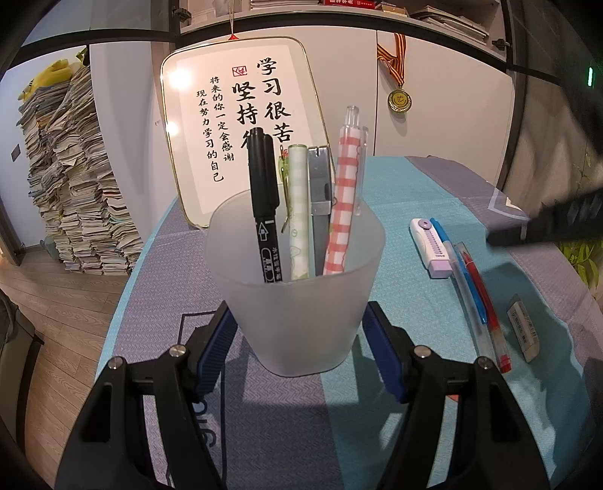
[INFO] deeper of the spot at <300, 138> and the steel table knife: not in view
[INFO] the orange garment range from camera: not visible
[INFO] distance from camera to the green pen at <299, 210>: 0.100 metres
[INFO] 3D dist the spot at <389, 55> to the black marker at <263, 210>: 0.586 metres
